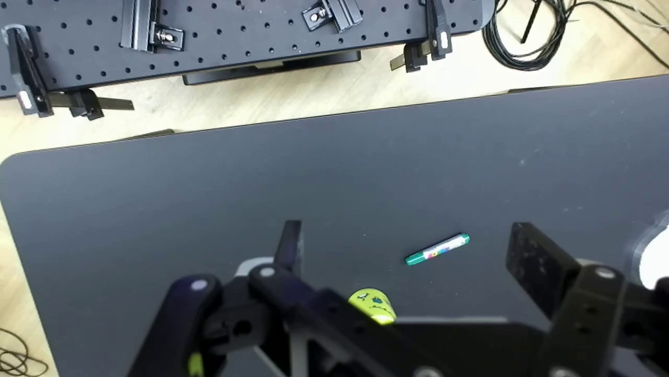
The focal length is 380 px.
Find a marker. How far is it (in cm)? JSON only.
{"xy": [456, 241], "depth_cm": 68.3}
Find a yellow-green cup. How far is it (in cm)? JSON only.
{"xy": [370, 300], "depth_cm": 66.2}
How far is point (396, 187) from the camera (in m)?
0.666
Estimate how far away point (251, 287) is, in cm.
11.0
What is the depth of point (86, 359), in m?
0.698
